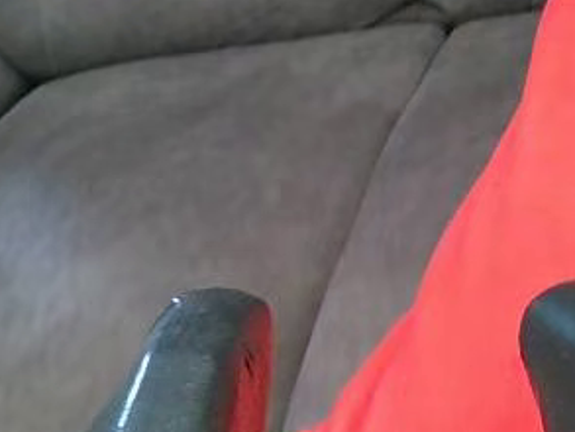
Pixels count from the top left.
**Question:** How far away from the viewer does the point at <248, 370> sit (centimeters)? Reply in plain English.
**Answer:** 8.3 centimetres.

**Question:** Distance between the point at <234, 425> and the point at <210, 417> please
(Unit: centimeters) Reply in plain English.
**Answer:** About 0.4 centimetres.

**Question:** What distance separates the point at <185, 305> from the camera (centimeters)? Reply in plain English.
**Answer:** The camera is 9.4 centimetres from the point at <185, 305>.

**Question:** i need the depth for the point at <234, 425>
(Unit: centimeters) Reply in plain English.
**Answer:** It's about 7.1 centimetres away.

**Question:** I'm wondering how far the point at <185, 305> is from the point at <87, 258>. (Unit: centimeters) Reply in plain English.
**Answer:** Estimated: 48.3 centimetres.

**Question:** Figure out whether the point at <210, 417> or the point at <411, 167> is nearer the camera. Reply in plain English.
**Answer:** The closer one is the point at <210, 417>.

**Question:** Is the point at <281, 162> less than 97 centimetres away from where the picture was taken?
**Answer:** yep

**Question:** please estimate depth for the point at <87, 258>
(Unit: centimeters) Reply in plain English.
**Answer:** Around 56.1 centimetres.

